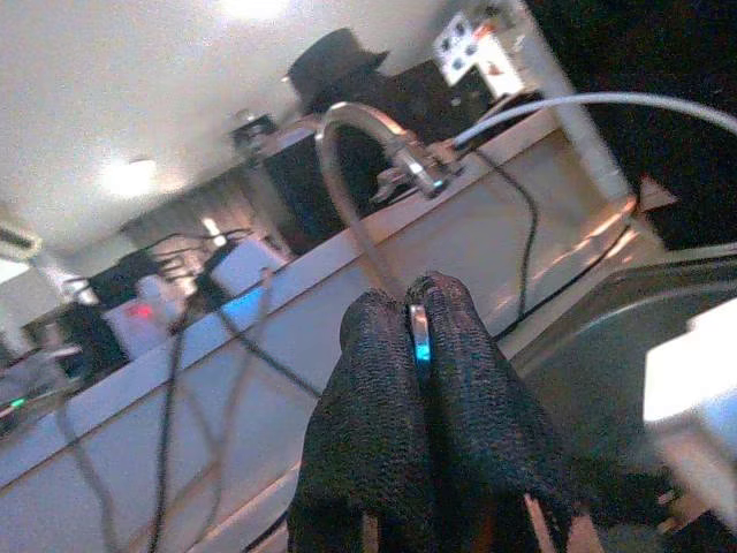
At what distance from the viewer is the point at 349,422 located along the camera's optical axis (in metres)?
0.063

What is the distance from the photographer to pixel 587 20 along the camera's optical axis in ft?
1.537

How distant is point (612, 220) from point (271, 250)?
49.8cm

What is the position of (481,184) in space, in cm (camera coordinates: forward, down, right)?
(61.8, -12.7, 14.5)

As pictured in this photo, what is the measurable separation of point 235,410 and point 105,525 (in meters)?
0.155

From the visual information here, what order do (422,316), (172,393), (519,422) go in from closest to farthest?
1. (519,422)
2. (422,316)
3. (172,393)

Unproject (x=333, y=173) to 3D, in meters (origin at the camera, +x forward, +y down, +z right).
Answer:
(0.475, -0.109, -0.041)

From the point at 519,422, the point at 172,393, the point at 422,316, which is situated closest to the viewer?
the point at 519,422

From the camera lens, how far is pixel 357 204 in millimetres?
596

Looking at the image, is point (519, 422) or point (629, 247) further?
point (629, 247)

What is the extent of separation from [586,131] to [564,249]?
0.548 ft

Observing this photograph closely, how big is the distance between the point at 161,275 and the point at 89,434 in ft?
0.569

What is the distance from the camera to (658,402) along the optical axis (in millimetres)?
112

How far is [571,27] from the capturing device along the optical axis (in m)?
0.487

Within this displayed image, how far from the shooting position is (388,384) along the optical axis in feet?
0.218

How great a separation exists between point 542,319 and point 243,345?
368mm

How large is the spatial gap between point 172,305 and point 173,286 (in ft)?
0.105

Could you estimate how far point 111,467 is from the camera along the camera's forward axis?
1.467 feet

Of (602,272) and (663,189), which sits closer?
(663,189)

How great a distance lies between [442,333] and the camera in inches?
3.00

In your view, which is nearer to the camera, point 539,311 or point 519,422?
point 519,422

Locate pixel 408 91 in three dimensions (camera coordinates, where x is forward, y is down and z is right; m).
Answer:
(0.648, -0.264, 0.049)

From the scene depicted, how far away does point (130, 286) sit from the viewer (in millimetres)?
511
